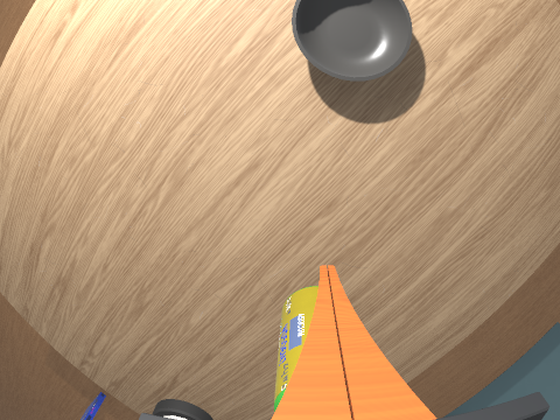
Tell me the distance between the spot at pixel x=69, y=4 and the bowl at x=352, y=36.
[1] 0.282 meters [2] 0.167 meters [3] 0.475 meters
1
In this picture, how far from the camera is the spot at pixel x=205, y=168?
[1] 0.257 meters [2] 0.589 meters [3] 0.893 meters [4] 0.389 meters
1
depth of the bowl at x=352, y=36
[1] 0.324 meters [2] 0.490 meters [3] 0.743 meters [4] 0.214 meters
4
What's the distance from my viewpoint to the spot at pixel x=489, y=134?
[1] 0.338 meters [2] 0.230 meters
2
